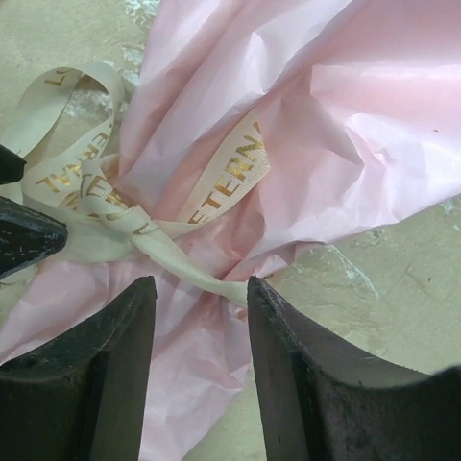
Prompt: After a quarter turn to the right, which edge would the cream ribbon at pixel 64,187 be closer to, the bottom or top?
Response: top

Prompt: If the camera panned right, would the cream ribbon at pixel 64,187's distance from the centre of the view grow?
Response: yes

